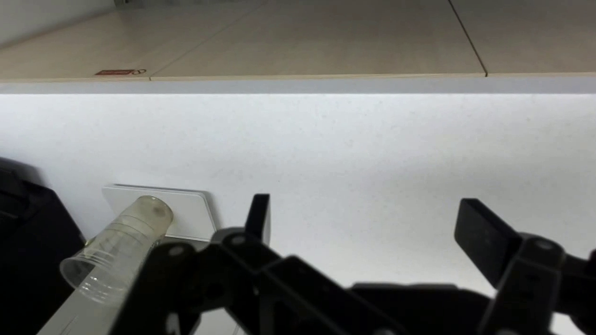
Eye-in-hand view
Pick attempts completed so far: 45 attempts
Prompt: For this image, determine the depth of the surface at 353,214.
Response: Approximately 491 mm

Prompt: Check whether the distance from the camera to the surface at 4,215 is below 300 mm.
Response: No

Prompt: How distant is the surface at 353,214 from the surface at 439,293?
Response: Approximately 400 mm

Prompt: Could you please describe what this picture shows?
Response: A black gripper is held over a plain white surface, with a clear plastic cup tilted on its side at the left and light wood-look panels along the top.

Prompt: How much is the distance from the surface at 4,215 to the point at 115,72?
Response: Approximately 288 mm

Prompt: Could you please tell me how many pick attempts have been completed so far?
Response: 45 attempts

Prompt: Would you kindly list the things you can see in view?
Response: I can see a clear plastic cup, a flat white rectangular piece, black gripper fingers, a white surface, wood-look panels and a dark object at the left edge.

